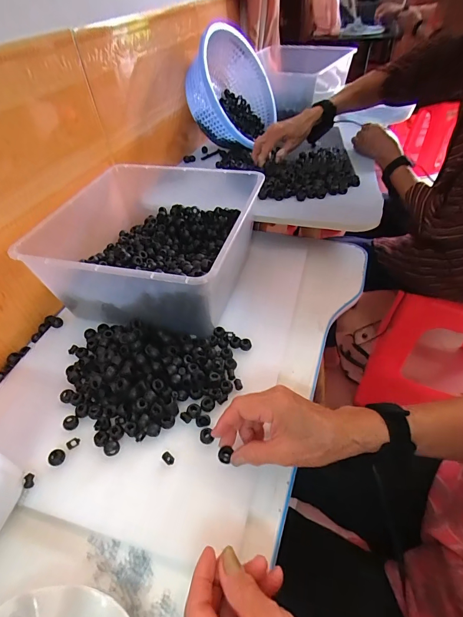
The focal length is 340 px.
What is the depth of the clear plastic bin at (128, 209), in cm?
57.1
